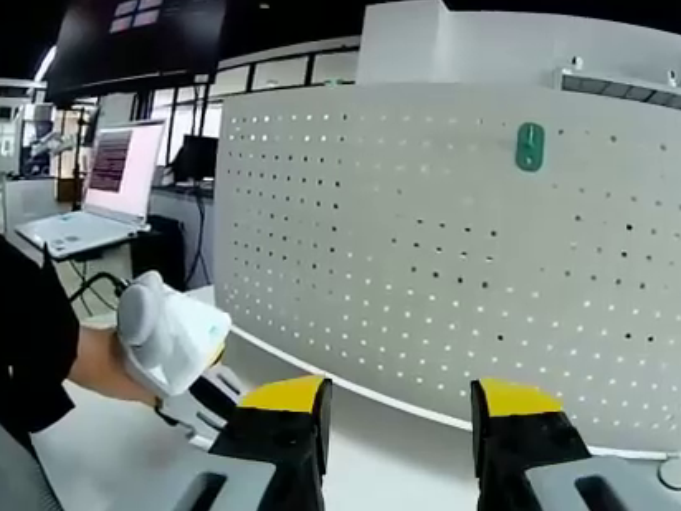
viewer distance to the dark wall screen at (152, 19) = 55.6 cm.
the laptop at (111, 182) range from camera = 74.7 cm.
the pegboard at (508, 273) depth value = 30.2 cm.
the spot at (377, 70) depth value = 270.4 cm.
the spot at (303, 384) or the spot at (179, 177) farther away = The spot at (179, 177).
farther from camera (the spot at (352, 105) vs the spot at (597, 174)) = The spot at (352, 105).
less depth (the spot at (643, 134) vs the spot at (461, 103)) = The spot at (643, 134).
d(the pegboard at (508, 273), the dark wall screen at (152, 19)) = 82.0 cm.
